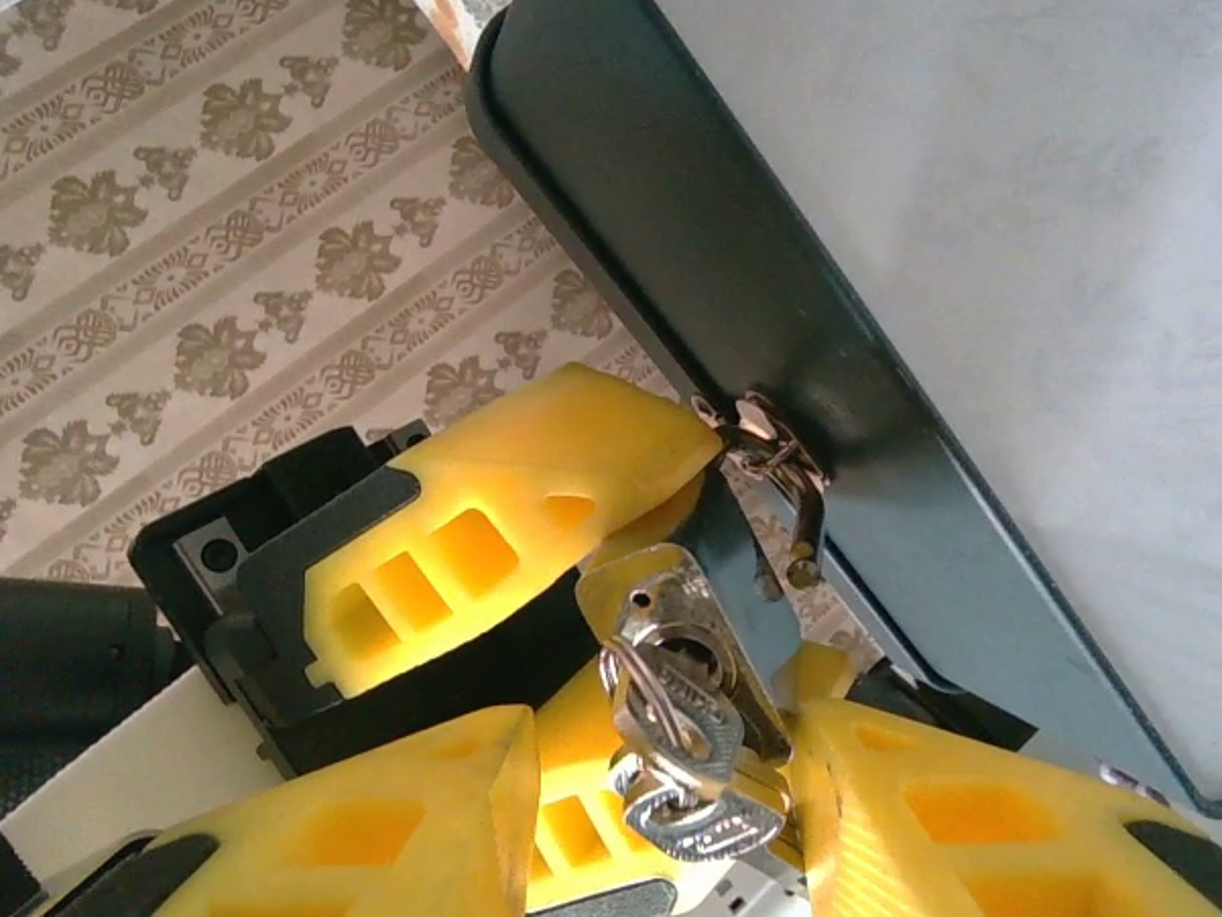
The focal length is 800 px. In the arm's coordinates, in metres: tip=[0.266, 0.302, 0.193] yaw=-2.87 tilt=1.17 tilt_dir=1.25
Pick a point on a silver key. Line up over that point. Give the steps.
Silver key: pixel (696, 810)
Going straight down, the gripper lands at: (767, 647)
Error right in the image ~ 0.008 m (measured in the arm's xy plane; from this camera angle, the point appears left of the landing spot)
Error up in the image ~ 0.007 m (measured in the arm's xy plane; from this camera angle, the point appears below the landing spot)
Image right, in the arm's axes = (cos(yaw), sin(yaw)) = (cos(-2.87), sin(-2.87)) = (-0.963, -0.268)
Image up, in the arm's axes = (-sin(yaw), cos(yaw)) = (0.268, -0.963)
Move = error right * image right + error up * image up = 0.008 * (-0.963, -0.268) + 0.007 * (0.268, -0.963) = (-0.006, -0.009) m
New position = tip + move = (0.266, 0.302) + (-0.006, -0.009) = (0.260, 0.293) m
Length of the move = sqrt((-0.006)**2 + (-0.009)**2) = 0.011 m
Lined up before the move (within 0.02 m)? 0.011 < 0.02, so yes
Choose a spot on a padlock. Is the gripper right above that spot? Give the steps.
Padlock: pixel (649, 596)
Going straight down, the gripper lands at: (767, 647)
Error right in the image ~ -0.013 m
Error up in the image ~ 0.014 m
Image right, in the arm's axes = (cos(yaw), sin(yaw)) = (cos(-2.87), sin(-2.87)) = (-0.963, -0.268)
Image up, in the arm's axes = (-sin(yaw), cos(yaw)) = (0.268, -0.963)
Move = error right * image right + error up * image up = -0.013 * (-0.963, -0.268) + 0.014 * (0.268, -0.963) = (0.016, -0.010) m
New position = tip + move = (0.266, 0.302) + (0.016, -0.010) = (0.282, 0.292) m
Length of the move = sqrt(0.016**2 + (-0.010)**2) = 0.019 m
Lined up (within 0.02 m)? 0.019 < 0.02, so yes
